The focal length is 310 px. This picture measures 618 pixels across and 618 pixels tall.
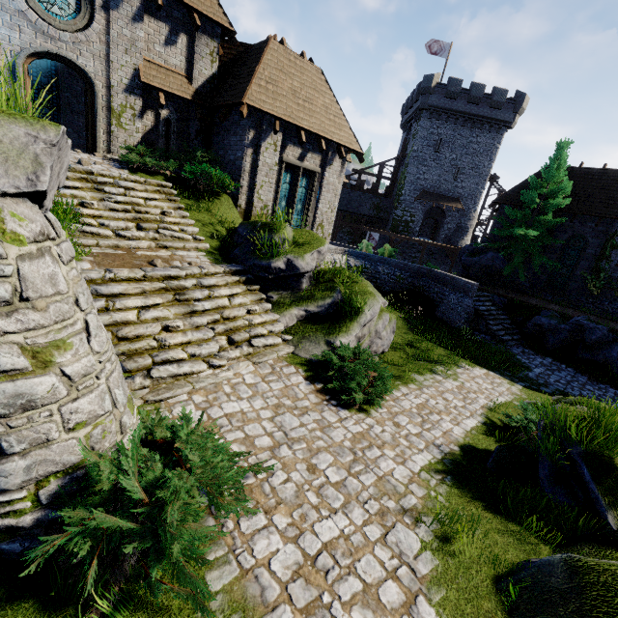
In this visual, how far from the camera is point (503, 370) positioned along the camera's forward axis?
43.4 ft

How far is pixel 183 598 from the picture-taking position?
9.74 feet

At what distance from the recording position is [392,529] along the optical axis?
4555 millimetres

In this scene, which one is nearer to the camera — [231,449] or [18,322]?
[18,322]

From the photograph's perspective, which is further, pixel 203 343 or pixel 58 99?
pixel 58 99

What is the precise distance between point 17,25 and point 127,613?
15.1 metres

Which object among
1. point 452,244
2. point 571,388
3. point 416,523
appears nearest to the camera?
point 416,523

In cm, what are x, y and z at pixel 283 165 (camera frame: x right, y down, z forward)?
(-114, -638, 1374)

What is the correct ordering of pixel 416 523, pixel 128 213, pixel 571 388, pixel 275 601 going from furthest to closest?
pixel 571 388 > pixel 128 213 > pixel 416 523 > pixel 275 601

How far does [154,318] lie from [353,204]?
3769 centimetres

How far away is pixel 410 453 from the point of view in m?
6.35

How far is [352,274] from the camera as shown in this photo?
11.3 m

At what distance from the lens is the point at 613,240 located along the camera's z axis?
773 inches

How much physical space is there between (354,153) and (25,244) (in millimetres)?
15939

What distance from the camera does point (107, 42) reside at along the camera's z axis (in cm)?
1083

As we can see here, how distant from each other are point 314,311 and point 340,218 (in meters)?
30.9

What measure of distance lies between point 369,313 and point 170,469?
6.95 metres

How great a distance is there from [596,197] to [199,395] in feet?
88.8

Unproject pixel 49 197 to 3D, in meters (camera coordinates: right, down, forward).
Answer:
(-3.26, -1.40, 3.89)

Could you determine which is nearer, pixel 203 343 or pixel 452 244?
pixel 203 343

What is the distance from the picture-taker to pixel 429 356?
40.4 feet

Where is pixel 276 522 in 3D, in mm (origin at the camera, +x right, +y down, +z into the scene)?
(-439, 2901, 4191)

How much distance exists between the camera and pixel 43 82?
46.8 ft
